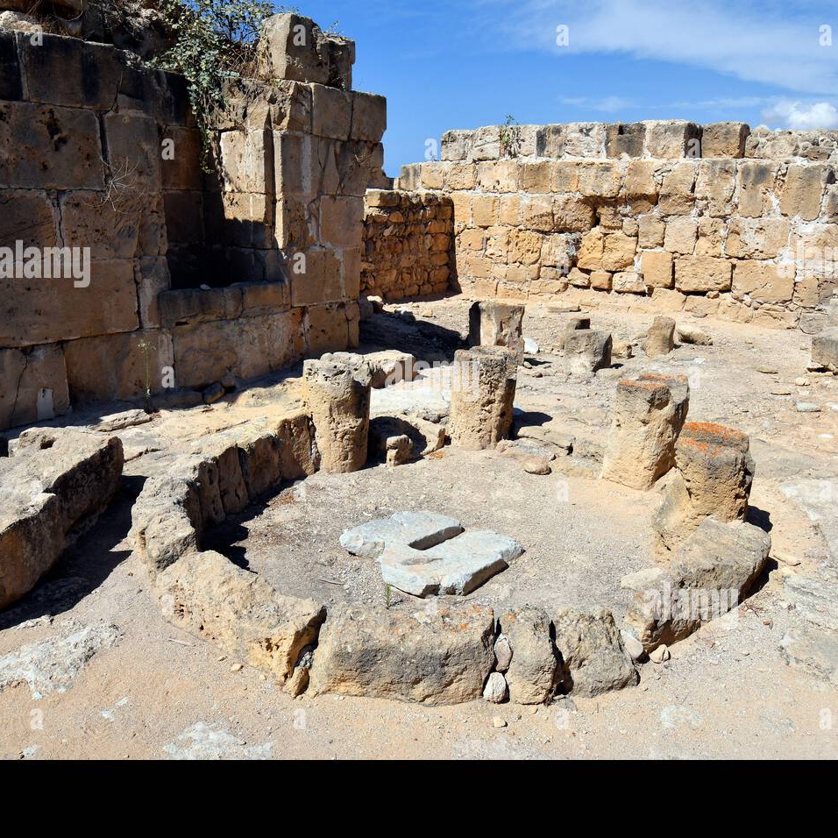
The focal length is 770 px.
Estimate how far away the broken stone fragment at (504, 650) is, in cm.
375.6
